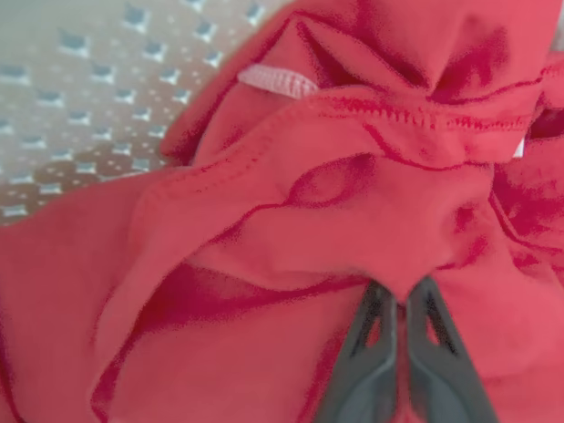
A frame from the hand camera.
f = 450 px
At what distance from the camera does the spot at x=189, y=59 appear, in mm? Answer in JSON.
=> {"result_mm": 134}
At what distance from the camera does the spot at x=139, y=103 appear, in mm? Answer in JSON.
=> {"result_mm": 141}
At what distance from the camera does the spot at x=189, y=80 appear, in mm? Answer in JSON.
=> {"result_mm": 142}
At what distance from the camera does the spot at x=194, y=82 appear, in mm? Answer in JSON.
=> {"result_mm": 143}
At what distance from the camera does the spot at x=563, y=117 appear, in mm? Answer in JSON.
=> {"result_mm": 141}
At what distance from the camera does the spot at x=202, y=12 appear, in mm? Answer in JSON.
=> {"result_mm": 119}
